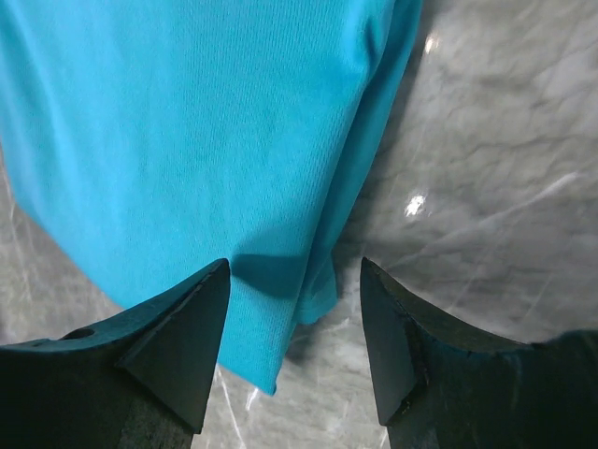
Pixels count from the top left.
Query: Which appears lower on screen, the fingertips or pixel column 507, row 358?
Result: pixel column 507, row 358
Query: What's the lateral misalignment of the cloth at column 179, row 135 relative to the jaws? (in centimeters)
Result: 4.8 to the left
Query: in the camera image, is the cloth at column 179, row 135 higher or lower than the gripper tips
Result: higher
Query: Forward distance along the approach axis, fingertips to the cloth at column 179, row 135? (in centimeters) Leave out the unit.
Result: 4.5
